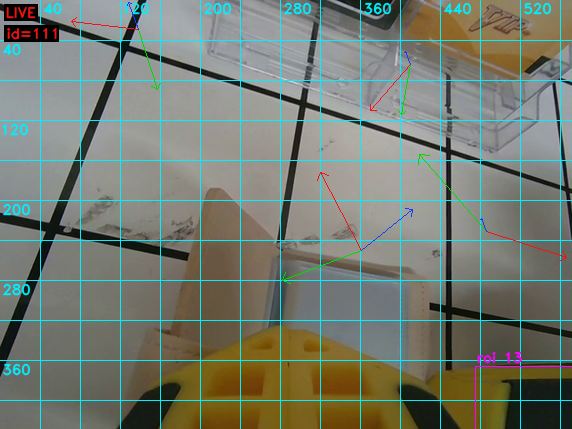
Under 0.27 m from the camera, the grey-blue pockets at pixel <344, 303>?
yes
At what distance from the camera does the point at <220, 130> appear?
0.184 m
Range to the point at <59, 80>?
0.167 m
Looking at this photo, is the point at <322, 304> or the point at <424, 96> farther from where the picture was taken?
the point at <424, 96>
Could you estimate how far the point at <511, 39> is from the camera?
0.201 m
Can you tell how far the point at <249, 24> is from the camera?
0.209 m
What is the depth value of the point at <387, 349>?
0.160 m
